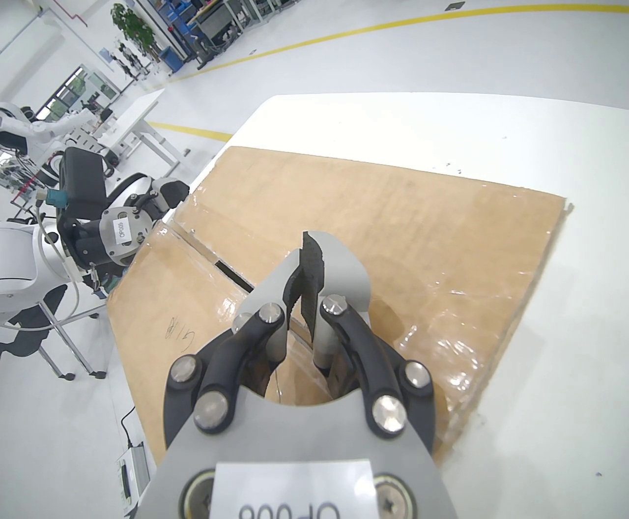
(1) Is the point at x=365, y=361 nearer than 4.2 cm to the camera or not? Answer in JSON.
Solution: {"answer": false}
(2) closest to cam between the point at x=343, y=74 and the point at x=220, y=91? Answer in JSON.
Solution: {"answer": "point at x=343, y=74"}
(3) I'd like the distance from the camera to the point at x=113, y=7. Report lengths in centimetres. No need to be exact. Answer in JSON.
Solution: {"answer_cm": 435}
(4) What's the z-distance of the point at x=189, y=27 from the camera? Report lengths in centimetres. No need to be exact. Answer in JSON.
Solution: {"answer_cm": 421}
(5) Need depth of the point at x=548, y=126 from the camera. Report lengths in centimetres. No need to be exact. Answer in JSON.
Solution: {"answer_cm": 27}
(6) Can you tell how far the point at x=118, y=212 is from the camera? Report lengths in centimetres. No need to be exact. Answer in JSON.
Solution: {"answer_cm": 30}
